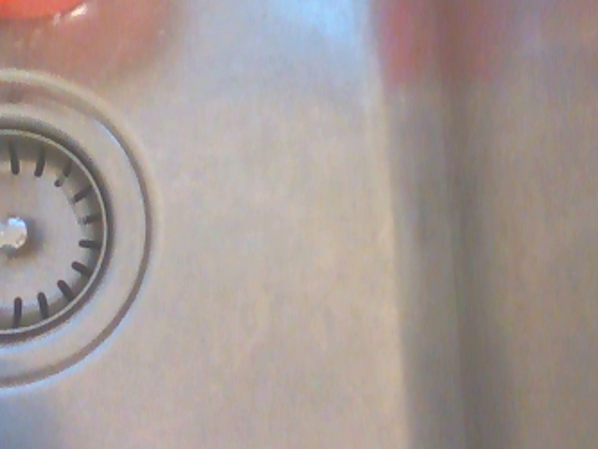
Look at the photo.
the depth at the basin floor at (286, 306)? Looks like 0.389 metres.
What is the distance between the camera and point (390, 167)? It's roughly 0.393 metres from the lens.
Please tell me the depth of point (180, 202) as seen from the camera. I'd estimate 0.388 metres.
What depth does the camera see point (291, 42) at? The camera is 0.391 metres from point (291, 42).
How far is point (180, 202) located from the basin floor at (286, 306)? Around 0.053 metres, point to point.
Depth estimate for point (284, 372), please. Maybe 0.388 metres.
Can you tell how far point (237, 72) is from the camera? I'd say 0.390 metres.
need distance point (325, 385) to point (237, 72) They're about 0.116 metres apart.
